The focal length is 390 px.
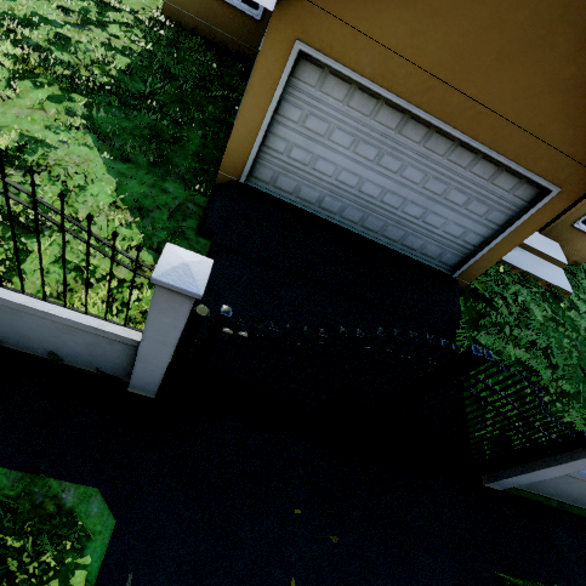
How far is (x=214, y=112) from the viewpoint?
9204 mm

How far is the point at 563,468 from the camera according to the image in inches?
219

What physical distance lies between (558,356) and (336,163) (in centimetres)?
694

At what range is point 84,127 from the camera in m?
7.18

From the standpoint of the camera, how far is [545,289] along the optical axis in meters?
11.4

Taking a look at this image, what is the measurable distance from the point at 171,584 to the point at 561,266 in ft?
43.0

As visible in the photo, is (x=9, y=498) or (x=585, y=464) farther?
(x=585, y=464)

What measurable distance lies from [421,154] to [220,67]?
6.71m

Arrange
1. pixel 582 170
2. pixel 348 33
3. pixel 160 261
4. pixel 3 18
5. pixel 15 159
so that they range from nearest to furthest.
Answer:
pixel 160 261 < pixel 348 33 < pixel 15 159 < pixel 582 170 < pixel 3 18

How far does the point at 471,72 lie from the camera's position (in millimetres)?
5903

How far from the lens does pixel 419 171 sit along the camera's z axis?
7.23m

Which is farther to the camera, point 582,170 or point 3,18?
point 3,18

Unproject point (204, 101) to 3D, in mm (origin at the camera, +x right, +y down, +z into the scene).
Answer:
(-2119, -4501, 9422)

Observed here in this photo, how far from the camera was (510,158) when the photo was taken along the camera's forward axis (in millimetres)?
6786

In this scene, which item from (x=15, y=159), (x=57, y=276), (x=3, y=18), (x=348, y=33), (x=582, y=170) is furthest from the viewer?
(x=3, y=18)

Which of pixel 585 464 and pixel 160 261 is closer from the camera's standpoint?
pixel 160 261

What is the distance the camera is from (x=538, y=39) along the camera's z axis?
5.55 metres

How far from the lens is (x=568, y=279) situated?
40.3 ft

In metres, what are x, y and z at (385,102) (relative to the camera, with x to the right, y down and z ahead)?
(1.45, -3.00, 6.41)

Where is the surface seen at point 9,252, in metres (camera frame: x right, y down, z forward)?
(-3.89, -0.54, 5.22)

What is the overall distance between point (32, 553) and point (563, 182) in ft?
30.1

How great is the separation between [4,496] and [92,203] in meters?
4.34

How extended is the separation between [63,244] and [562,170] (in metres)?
7.60
